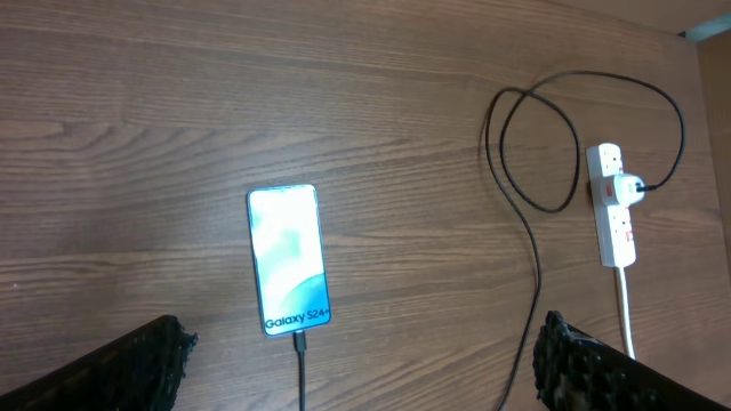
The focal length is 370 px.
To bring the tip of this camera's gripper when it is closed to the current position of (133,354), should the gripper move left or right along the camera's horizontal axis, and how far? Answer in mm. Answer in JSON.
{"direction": "left", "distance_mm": 47}

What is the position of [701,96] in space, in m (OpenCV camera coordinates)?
(0.743, -0.243, 0.815)

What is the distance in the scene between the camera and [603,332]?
2.011ft

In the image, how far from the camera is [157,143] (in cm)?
37.2

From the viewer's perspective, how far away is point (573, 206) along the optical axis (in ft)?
2.006

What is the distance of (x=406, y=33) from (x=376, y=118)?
0.135 m

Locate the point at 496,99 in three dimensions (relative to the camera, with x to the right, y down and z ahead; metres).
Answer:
(0.197, -0.162, 0.564)

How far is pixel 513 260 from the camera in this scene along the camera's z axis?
21.51 inches

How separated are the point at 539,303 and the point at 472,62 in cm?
37.7

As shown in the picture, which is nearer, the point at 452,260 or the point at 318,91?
the point at 318,91

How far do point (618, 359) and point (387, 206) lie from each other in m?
0.402

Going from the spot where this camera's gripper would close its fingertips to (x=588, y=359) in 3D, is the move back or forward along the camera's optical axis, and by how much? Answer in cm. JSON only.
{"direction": "back", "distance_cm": 1.9}

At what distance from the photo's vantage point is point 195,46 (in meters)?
0.396

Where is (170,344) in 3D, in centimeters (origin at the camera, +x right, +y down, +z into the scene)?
(-4.8, 3.4, 9.0)

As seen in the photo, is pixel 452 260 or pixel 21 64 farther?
pixel 452 260

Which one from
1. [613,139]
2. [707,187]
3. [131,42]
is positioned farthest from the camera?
[707,187]

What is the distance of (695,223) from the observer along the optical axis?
75.8 cm

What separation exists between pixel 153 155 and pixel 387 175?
26.3 centimetres

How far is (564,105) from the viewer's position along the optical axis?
0.626 meters

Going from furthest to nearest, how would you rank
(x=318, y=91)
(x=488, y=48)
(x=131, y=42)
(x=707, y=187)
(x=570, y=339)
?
1. (x=707, y=187)
2. (x=488, y=48)
3. (x=318, y=91)
4. (x=131, y=42)
5. (x=570, y=339)

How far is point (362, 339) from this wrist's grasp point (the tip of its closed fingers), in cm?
36.7

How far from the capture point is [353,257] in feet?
1.463

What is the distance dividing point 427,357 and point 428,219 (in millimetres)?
177

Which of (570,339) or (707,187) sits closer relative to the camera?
(570,339)

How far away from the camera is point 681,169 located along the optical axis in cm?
75.7

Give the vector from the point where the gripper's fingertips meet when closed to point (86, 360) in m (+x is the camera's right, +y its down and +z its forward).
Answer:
(-0.052, -0.005, -0.026)

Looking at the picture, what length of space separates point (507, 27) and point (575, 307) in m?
0.460
